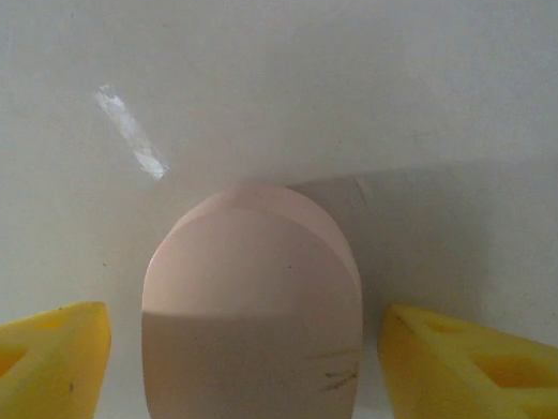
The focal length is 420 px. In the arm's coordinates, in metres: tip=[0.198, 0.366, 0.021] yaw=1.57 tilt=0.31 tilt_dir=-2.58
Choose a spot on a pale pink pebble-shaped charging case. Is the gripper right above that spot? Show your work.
Pale pink pebble-shaped charging case: at (251, 312)
Where the gripper would land: (243, 323)
Gap right in the picture ~ 0.003 m
Gap up in the picture ~ 0.011 m
Picture right, in the arm's axes = (cos(yaw), sin(yaw)) = (cos(1.57), sin(1.57)) = (0.001, 1.000)
Picture up, in the arm's axes = (-sin(yaw), cos(yaw)) = (-1.000, 0.001)
Move = gap right * picture right + gap up * picture up = 0.003 * (0.001, 1.000) + 0.011 * (-1.000, 0.001) = (-0.011, 0.003) m
Target = tip + move = (0.198, 0.366) + (-0.011, 0.003) = (0.187, 0.369) m
Length of the move = sqrt((-0.011)**2 + 0.003**2) = 0.011 m
Lined up (within 0.02 m)? 0.011 < 0.02, so yes
